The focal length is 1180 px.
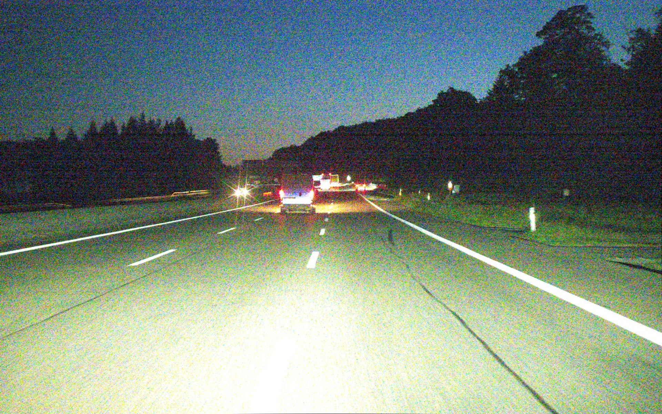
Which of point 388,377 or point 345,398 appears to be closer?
point 345,398

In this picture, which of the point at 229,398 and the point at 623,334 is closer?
the point at 229,398

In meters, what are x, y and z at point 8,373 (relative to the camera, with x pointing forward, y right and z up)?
(9.95, -2.70, -1.42)

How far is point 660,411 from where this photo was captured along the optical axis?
28.1 ft

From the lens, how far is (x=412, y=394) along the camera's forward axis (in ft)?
29.9

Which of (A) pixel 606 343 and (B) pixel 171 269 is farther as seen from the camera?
(B) pixel 171 269

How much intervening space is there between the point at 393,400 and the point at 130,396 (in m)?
1.98

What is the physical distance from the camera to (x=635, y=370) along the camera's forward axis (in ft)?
34.4

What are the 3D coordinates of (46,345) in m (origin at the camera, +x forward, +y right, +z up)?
(11.76, -2.81, -1.41)

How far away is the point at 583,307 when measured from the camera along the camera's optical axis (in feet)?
52.5

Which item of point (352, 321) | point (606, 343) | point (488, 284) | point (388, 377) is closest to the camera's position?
point (388, 377)

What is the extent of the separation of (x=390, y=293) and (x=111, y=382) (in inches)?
351

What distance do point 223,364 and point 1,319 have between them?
4465 millimetres

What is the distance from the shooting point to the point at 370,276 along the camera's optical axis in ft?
71.0

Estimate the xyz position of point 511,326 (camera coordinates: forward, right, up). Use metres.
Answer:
(13.81, 2.14, -1.44)

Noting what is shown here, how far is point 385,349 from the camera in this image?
11791mm

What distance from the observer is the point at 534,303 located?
16678mm

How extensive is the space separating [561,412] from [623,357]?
3012mm

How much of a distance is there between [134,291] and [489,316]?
5847 mm

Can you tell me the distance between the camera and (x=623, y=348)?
12.0 meters

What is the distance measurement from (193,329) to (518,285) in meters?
8.01

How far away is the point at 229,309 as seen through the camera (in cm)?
1550

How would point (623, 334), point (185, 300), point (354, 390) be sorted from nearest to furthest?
1. point (354, 390)
2. point (623, 334)
3. point (185, 300)
